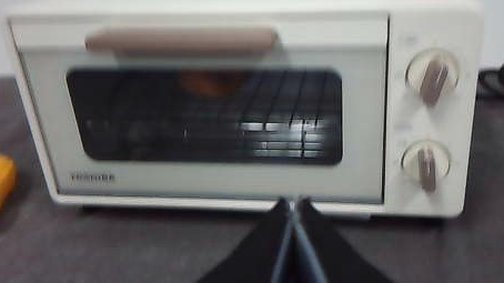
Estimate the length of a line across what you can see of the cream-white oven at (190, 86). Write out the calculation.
Actual size: about 35.7 cm
Edges: (18, 83), (474, 91)
Size in pixels = sqrt((474 - 18)^2 + (91 - 83)^2) = 456 px
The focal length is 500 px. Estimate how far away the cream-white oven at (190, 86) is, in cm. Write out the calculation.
Depth = focal length * actual size / size in pixels = 500 * 35.7 / 456 = 39.1 cm
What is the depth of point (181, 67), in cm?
38.3
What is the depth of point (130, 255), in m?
0.419
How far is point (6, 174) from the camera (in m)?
0.499
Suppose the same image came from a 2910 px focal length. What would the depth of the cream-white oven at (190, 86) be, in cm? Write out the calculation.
Depth = focal length * actual size / size in pixels = 2910 * 35.7 / 456 = 227.8 cm
